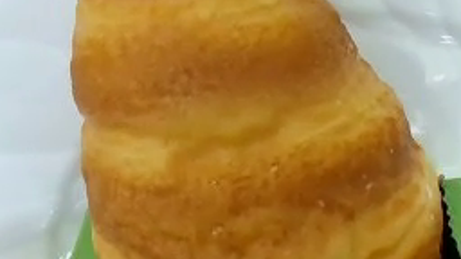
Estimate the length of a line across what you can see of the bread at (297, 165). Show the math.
Actual size ≈ 6.2 cm
Edges: (88, 197), (419, 147)
Size in pixels = √((419 - 88)² + (197 - 147)²) = 335 px
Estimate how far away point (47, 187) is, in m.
0.147
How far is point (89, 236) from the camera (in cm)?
12.8
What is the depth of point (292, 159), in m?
0.106
